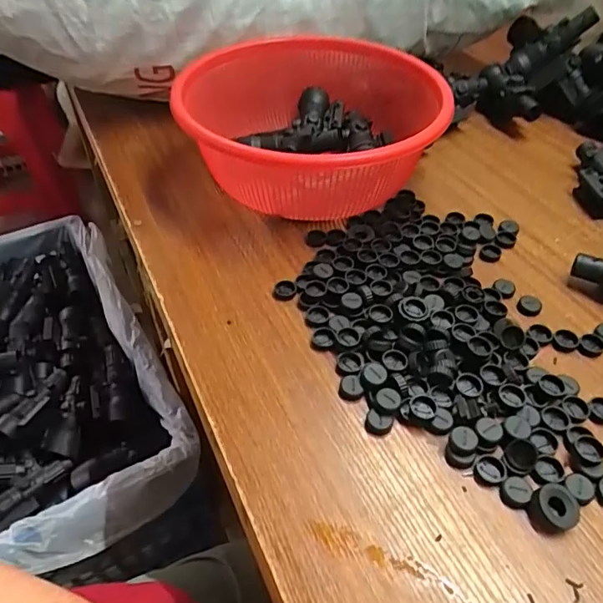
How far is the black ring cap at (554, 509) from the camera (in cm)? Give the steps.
Edge pixels: (528, 509), (580, 509)
Actual size: about 3.6 cm
Apparent size = 580 - 528 = 52 px
Focal length: about 510 px
Depth = focal length * actual size / apparent size = 510 * 3.6 / 52 = 35.3 cm
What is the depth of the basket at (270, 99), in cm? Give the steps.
Edge pixels: (169, 109), (454, 109)
Actual size: about 35.3 cm
Apparent size = 454 - 169 = 285 px
Depth = focal length * actual size / apparent size = 510 * 35.3 / 285 = 63.2 cm
